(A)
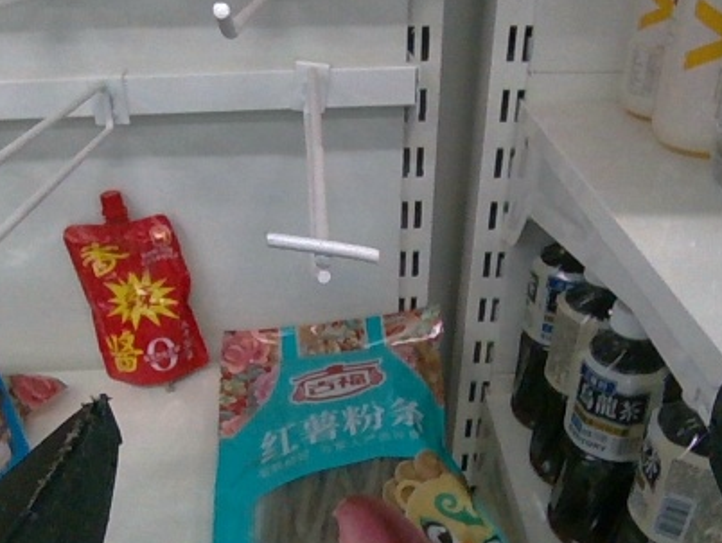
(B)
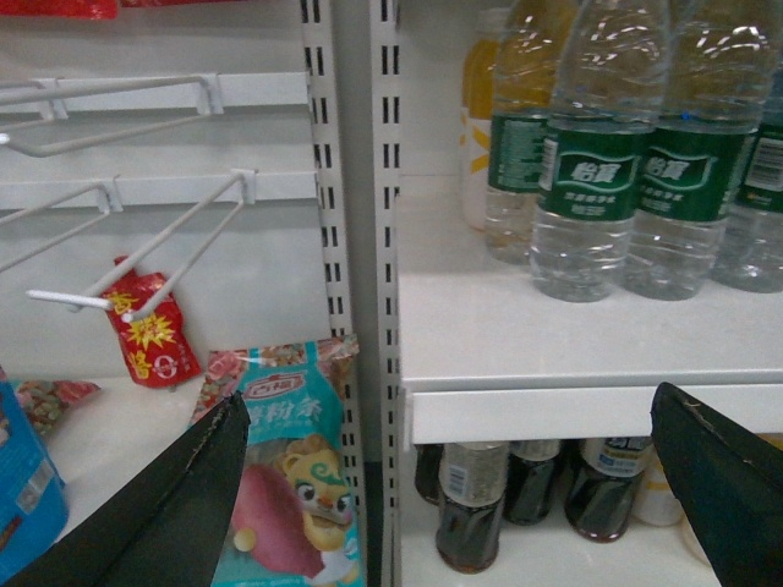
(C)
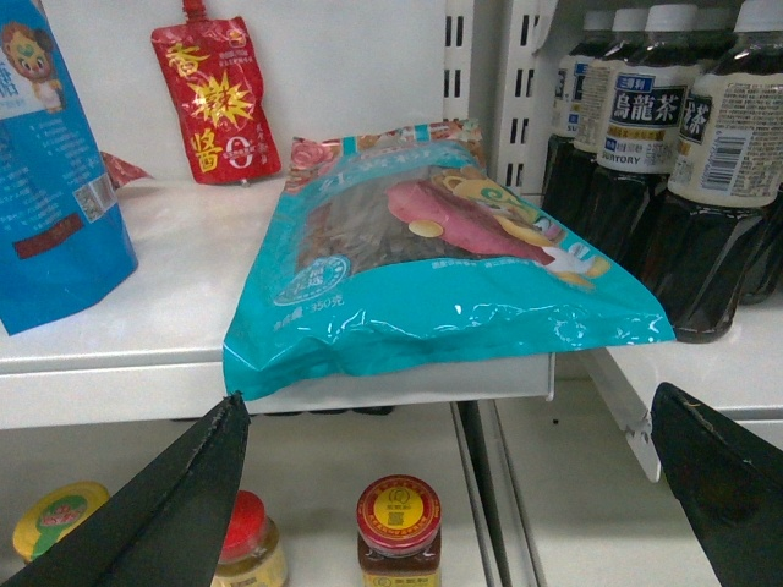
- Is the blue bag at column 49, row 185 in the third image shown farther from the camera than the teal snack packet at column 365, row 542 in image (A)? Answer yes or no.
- no
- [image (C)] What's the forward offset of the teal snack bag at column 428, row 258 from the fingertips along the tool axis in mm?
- 151 mm
